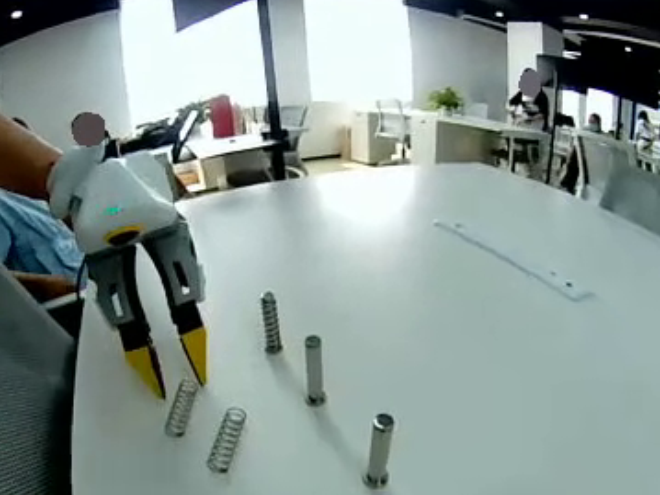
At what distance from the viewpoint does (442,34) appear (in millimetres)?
4956

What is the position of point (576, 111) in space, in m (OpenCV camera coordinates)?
(3.320, -2.031, 4.326)

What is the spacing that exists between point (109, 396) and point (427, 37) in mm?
5835

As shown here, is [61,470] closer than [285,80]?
Yes

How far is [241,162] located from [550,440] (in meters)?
2.705

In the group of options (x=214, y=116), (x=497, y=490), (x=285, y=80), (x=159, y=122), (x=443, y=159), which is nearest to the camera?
(x=497, y=490)

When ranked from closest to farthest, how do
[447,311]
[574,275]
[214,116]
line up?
1. [447,311]
2. [574,275]
3. [214,116]

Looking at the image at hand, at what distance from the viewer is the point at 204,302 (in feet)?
1.410

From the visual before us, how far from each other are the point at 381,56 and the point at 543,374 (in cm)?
524.8

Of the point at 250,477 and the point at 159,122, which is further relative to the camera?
the point at 159,122

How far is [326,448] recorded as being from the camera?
0.797ft

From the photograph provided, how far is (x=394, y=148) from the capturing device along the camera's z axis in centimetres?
472.2

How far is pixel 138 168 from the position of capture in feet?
0.831

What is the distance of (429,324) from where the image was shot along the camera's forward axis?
0.385m

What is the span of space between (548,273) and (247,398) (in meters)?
0.448

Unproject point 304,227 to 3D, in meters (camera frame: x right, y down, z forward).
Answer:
(-0.042, -0.034, 0.649)

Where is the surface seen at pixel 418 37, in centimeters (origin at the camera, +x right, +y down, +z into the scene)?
(127.7, -301.0, 485.9)

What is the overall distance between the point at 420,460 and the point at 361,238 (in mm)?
403

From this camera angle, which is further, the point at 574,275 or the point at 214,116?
the point at 214,116

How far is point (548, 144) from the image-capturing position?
3773 mm

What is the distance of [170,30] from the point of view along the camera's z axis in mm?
3644

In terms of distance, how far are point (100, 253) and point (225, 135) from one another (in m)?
2.310

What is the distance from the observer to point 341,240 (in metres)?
0.594
